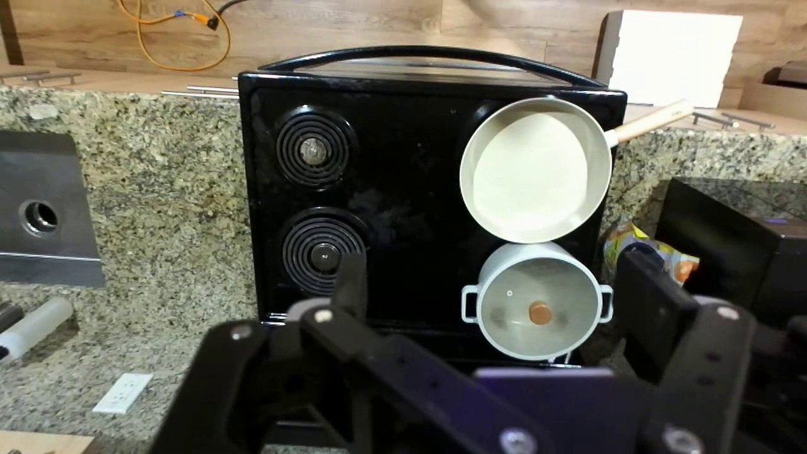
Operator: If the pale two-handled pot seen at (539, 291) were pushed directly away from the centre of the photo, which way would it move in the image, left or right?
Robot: Right.
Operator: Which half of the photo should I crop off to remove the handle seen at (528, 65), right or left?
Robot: Right.
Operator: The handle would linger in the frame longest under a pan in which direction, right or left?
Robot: Right.
